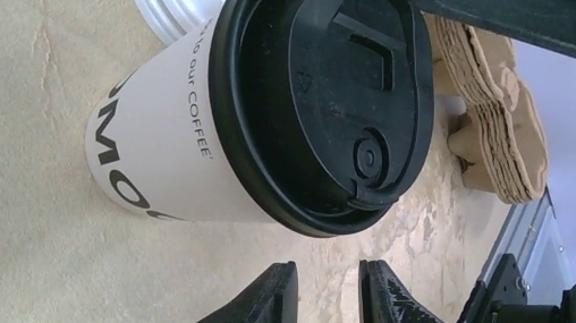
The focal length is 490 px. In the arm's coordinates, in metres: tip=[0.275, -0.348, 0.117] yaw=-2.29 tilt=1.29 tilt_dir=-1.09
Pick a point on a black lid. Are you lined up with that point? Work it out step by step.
Black lid: at (319, 71)
Where the gripper would land, going straight down: (143, 287)
Offset right in the image ≈ -0.026 m, ignoring height (the point only appears right of the landing spot because of the viewpoint)
Offset up in the image ≈ 0.050 m
Image right, in the arm's axes = (cos(yaw), sin(yaw)) = (cos(-2.29), sin(-2.29)) = (-0.659, -0.752)
Image up, in the arm's axes = (-sin(yaw), cos(yaw)) = (0.752, -0.659)
Move = offset right × image right + offset up × image up = -0.026 × (-0.659, -0.752) + 0.050 × (0.752, -0.659) = (0.055, -0.013) m
New position = tip + move = (0.275, -0.348) + (0.055, -0.013) = (0.330, -0.361) m
Distance to move = √(0.055² + (-0.013)²) = 0.057 m
Lined up (within 0.02 m)? 0.057 ≥ 0.02, so no
